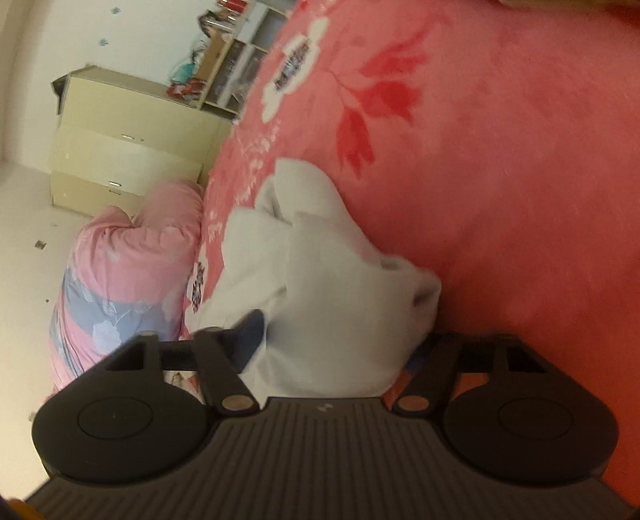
Query: Depth check: which is nearer the camera, the surface at <180, 108> or the surface at <532, 252>?
Result: surface at <532, 252>
Query: Which lies at a shorter distance from the camera: the surface at <157, 173> or the surface at <359, 210>?
Result: surface at <359, 210>
Query: What distance is the surface at <183, 314> from the camera at? Use centimetres. Number only.
Result: 76.1
